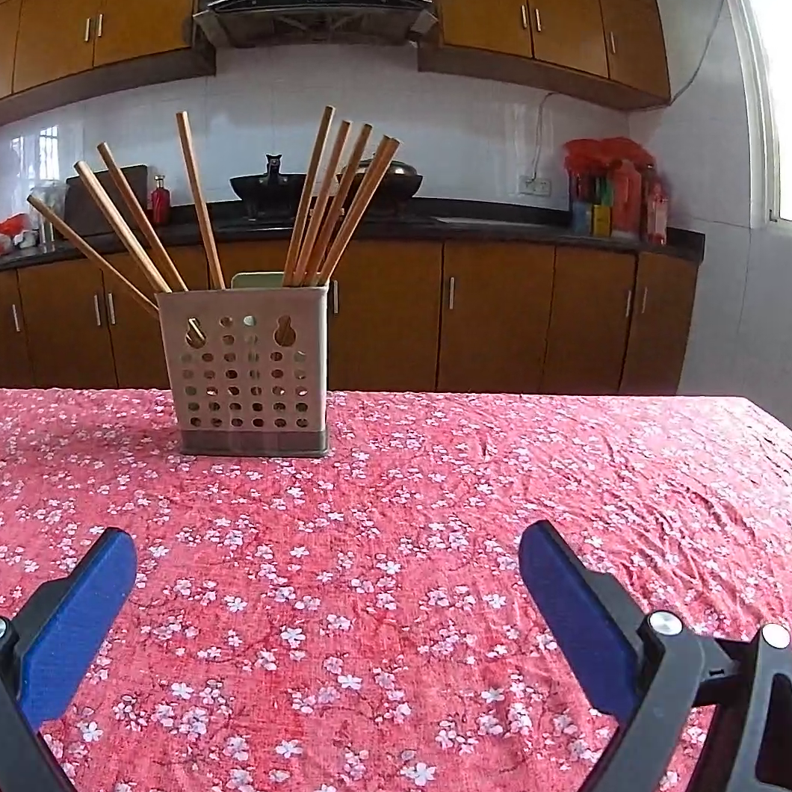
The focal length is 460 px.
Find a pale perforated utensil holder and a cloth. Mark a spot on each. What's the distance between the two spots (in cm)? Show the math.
Pale perforated utensil holder: pixel (248, 388), depth ≈ 36.4 cm
Cloth: pixel (331, 678), depth ≈ 19.3 cm
Gap in the image plane ≈ 15.7 cm
Depth gap = 36.4 - 19.3 = 17.1 cm
Straight-line distance = √(gap in the image plane² + depth gap²) = √(15.7² + 17.1²) = 23.2 cm
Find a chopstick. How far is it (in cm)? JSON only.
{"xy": [294, 253], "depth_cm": 31.4}
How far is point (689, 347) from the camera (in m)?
1.539
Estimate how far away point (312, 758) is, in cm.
15.2
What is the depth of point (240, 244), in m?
1.387
